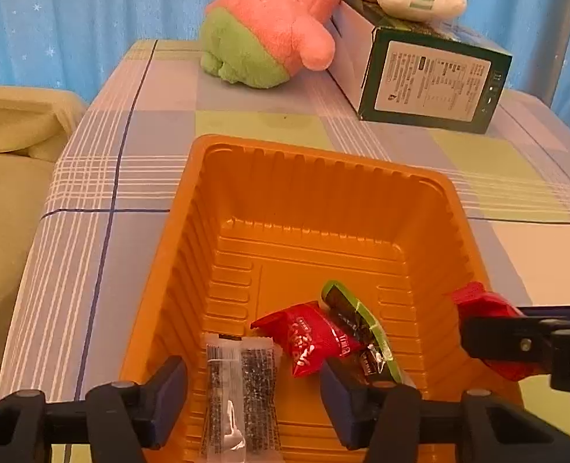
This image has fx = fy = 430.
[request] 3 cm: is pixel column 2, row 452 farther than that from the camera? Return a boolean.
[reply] true
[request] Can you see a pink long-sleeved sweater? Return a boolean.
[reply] false
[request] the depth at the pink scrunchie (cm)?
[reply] I can't see the pink scrunchie here.
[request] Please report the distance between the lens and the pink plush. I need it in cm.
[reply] 49.0 cm
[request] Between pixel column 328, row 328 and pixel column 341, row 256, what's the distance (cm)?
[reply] 10.9 cm
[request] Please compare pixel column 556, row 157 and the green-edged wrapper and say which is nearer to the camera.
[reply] the green-edged wrapper
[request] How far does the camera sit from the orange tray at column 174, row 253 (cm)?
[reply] 24.3 cm
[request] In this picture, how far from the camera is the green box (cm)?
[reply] 49.9 cm
